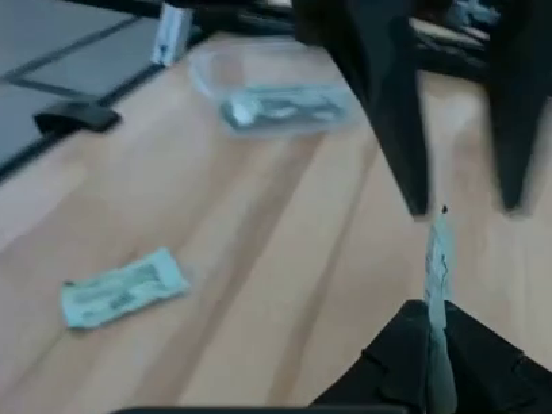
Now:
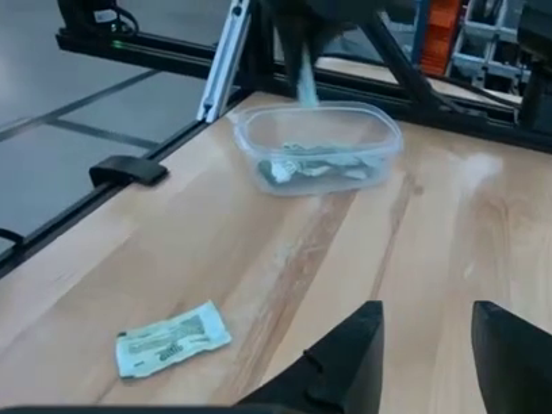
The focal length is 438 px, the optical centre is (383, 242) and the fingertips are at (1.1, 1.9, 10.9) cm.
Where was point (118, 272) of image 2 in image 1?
[66, 221]
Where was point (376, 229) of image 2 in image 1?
[345, 172]
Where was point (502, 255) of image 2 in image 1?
[479, 197]
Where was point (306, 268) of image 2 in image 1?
[269, 215]
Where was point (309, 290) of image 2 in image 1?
[271, 237]
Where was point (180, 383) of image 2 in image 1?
[134, 333]
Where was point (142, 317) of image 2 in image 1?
[91, 266]
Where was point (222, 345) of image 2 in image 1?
[179, 292]
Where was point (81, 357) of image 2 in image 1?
[24, 309]
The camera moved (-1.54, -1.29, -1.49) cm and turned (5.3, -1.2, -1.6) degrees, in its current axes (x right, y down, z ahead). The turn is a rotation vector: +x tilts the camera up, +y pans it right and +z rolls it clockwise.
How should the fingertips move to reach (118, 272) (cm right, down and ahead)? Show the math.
In image 1: (66, 221)
Lens distortion: small
Without the rotation = (66, 221) rotated by (-5.3, 1.2, 1.6) degrees = (80, 253)
Disparity in x = 80 - 118 = -38 px
Pixels from centre = 80 - 383 = -303 px
Depth = (focal length * move right - pixels from centre * move ahead) / disparity = (438 * (-1.54) - (-303) * (-1.49)) / (-38) = (-674.52 - 451.47) / (-38) = -1125.99 / (-38) = 29.6 cm
Right of the camera: about -18.1 cm
Down from the camera: about 2.1 cm
From the fingertips = (right, down, depth) - fingertips = (-18.1, 2.1, 29.6) - (1.1, 1.9, 10.9) = (-19.2, 0.2, 18.7) cm
Would the fingertips close on that exact spot? no
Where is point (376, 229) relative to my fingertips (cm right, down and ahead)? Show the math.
In image 1: (345, 172)
Lens distortion: small
Without the rotation = (345, 172) rotated by (-5.3, 1.2, 1.6) degrees = (356, 212)
Disparity in x = 356 - 376 = -20 px
Pixels from centre = 356 - 383 = -27 px
Depth = (focal length * move right - pixels from centre * move ahead) / disparity = (438 * (-1.54) - (-27) * (-1.49)) / (-20) = (-674.52 - 40.23) / (-20) = -714.75 / (-20) = 35.7 cm
Right of the camera = (x - centre x) * depth / focal length = (376 - 383) * 35.7 / 438 = -0.6 cm
Down from the camera = (y - centre y) * depth / focal length = (229 - 242) * 35.7 / 438 = -1.1 cm
From the fingertips = (right, down, depth) - fingertips = (-0.6, -1.1, 35.7) - (1.1, 1.9, 10.9) = (-1.7, -3.0, 24.8) cm
Would the fingertips close on that exact spot? no
